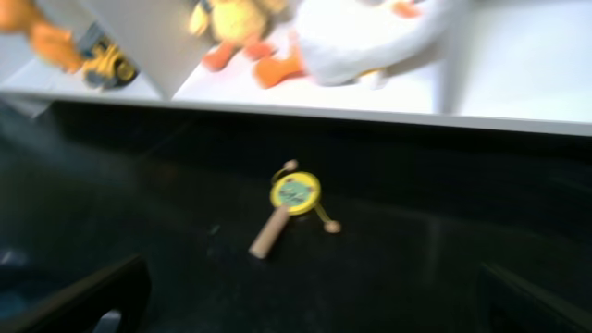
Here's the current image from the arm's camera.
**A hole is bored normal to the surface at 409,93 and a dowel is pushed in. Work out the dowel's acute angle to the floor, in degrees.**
86

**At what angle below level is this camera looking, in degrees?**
49

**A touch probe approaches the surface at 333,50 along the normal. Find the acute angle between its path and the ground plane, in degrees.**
16

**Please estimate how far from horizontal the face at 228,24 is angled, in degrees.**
67

